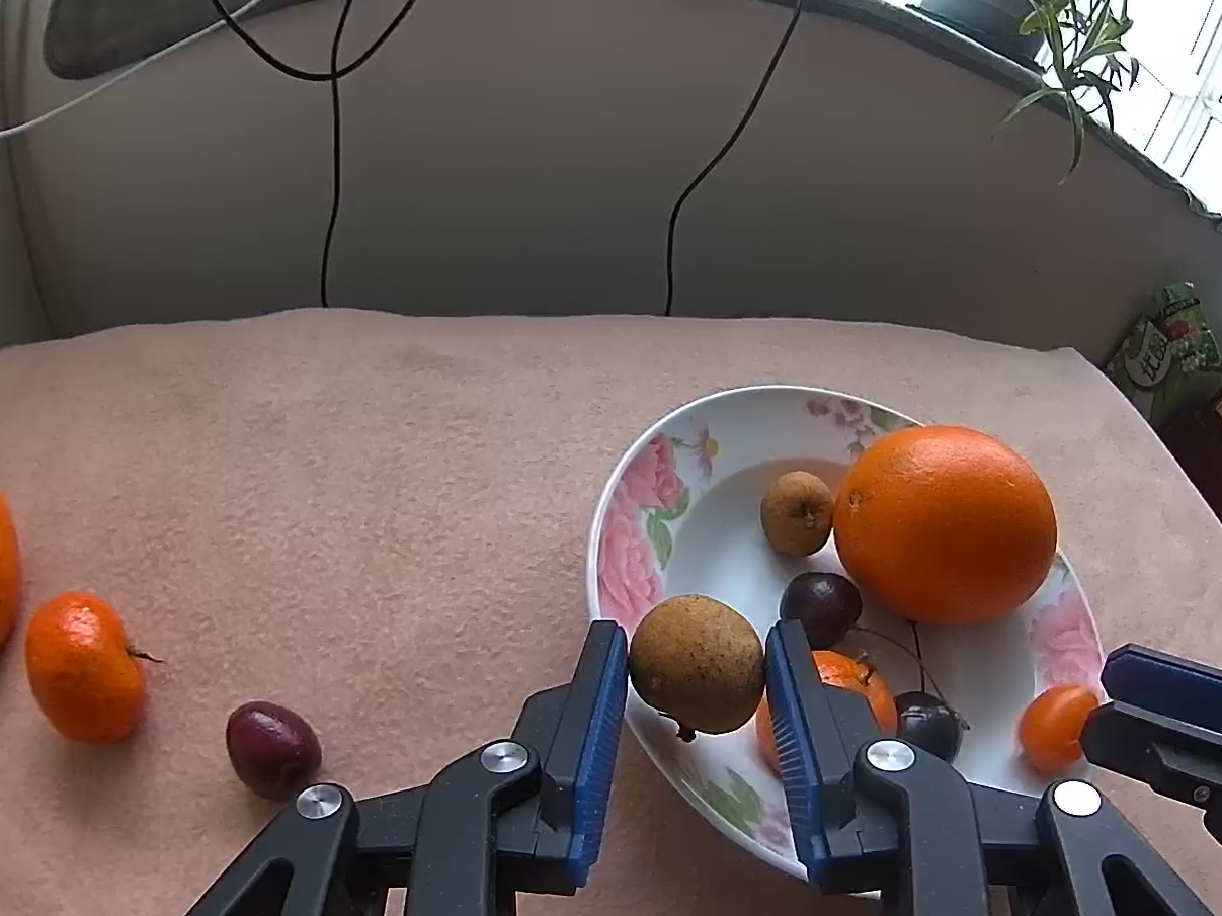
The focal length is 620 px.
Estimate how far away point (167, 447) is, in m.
0.165
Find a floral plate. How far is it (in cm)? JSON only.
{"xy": [629, 516], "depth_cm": 17.3}
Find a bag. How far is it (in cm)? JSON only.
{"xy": [1175, 344], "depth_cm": 61.5}
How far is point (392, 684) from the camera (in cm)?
14.6
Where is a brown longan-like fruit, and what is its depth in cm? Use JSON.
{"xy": [697, 663], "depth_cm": 11.3}
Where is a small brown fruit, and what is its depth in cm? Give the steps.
Location: (796, 513)
Edges: (790, 557), (800, 470)
Size in the image = √((800 - 790)² + (557 - 470)²) = 88 px
Real size ≈ 2.9 cm
Distance = focal length × real size / size in the image = 620 × 2.9 / 88 = 20.4 cm
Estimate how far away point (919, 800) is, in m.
0.068
